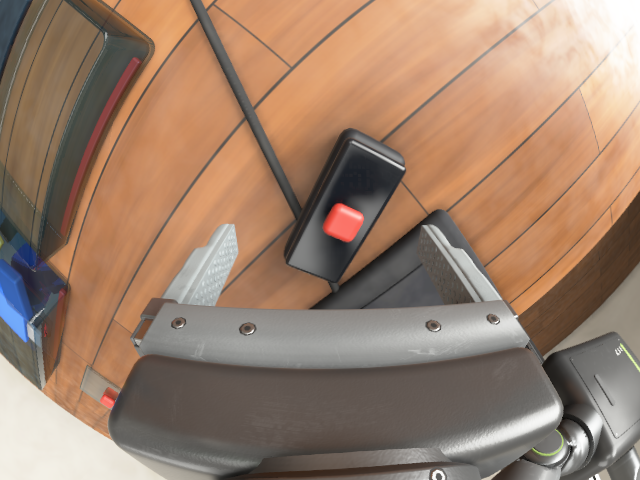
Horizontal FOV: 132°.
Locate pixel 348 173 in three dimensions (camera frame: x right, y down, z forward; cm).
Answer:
(1.7, -4.0, 16.5)

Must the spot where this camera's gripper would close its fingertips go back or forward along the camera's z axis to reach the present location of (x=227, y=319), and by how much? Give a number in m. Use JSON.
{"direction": "back", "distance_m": 0.092}

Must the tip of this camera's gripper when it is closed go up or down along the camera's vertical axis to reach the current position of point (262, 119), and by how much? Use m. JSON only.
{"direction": "up", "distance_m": 0.083}

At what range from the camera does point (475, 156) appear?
0.188m

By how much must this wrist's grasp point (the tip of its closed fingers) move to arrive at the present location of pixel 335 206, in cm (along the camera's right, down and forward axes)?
(0.4, -2.0, 0.6)

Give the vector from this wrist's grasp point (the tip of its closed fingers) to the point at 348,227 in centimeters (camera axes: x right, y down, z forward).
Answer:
(1.3, -0.7, 0.9)

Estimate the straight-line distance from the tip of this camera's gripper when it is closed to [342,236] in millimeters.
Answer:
15

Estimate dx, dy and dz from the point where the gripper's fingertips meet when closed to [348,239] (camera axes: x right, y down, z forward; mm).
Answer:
(13, 0, 13)

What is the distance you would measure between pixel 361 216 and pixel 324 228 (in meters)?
0.024

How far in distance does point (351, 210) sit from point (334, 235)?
19 millimetres

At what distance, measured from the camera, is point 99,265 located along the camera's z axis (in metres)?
0.237

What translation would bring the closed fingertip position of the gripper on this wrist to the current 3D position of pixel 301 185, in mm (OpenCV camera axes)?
(-19, -39, 38)

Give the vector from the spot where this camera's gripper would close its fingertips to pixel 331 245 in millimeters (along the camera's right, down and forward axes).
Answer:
(3, 4, 25)

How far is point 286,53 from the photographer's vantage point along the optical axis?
0.156 meters

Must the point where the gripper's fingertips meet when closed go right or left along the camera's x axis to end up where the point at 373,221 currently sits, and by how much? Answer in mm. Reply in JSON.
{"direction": "right", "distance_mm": 30}

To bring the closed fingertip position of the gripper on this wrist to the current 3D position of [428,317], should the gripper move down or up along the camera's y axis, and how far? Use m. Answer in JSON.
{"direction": "down", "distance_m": 0.023}

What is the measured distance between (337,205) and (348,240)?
0.080 feet

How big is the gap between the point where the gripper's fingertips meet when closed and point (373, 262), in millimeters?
78

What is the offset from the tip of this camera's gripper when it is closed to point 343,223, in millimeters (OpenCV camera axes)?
(9, -9, 7)

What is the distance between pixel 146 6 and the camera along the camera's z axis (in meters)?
0.127
